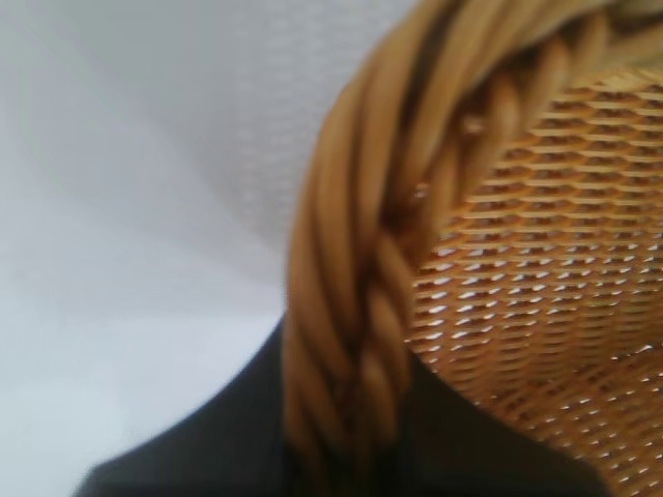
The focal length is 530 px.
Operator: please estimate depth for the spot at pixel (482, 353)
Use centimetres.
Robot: 19.4 cm
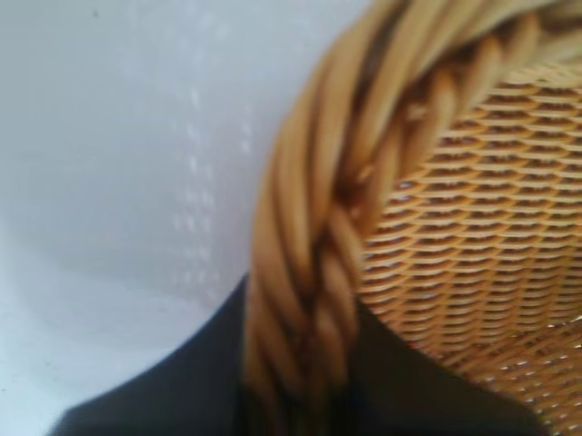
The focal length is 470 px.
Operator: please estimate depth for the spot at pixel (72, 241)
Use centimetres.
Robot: 15.1 cm
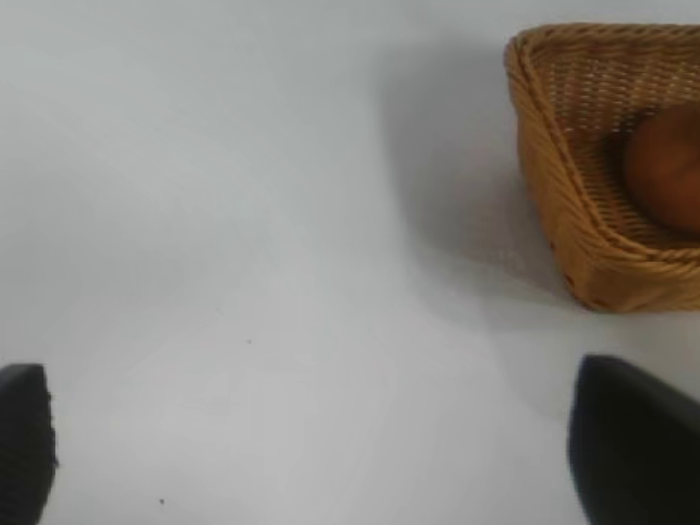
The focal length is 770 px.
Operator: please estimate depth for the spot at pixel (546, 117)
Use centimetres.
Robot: 44.0 cm
